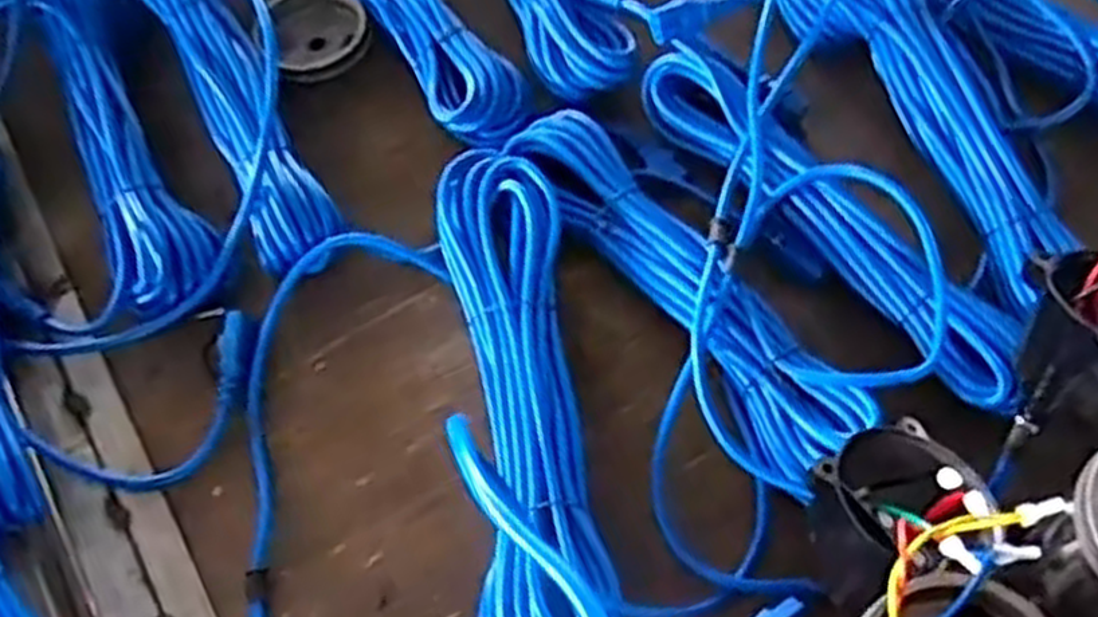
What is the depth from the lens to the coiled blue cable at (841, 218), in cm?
69.1
